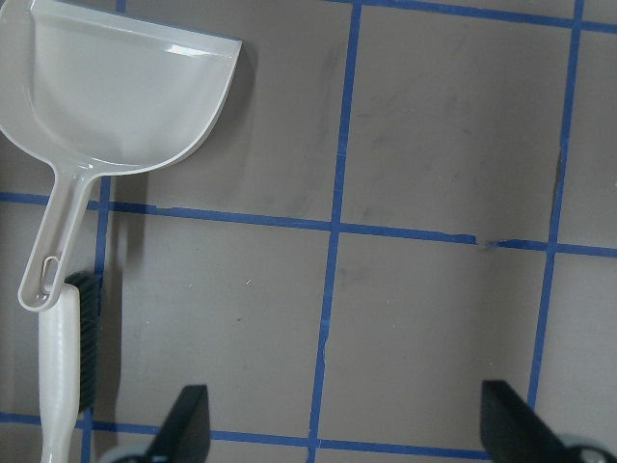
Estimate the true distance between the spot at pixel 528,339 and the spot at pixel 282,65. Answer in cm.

39.8 centimeters

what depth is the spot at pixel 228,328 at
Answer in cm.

48.0 centimeters

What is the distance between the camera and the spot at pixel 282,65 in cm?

46.6 centimeters

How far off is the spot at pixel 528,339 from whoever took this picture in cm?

49.0 centimeters

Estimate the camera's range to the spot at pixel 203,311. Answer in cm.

47.8 centimeters

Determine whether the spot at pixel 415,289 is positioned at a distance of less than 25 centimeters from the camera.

Nope

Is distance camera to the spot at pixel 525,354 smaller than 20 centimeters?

Nope

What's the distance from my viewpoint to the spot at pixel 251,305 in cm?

47.9 centimeters

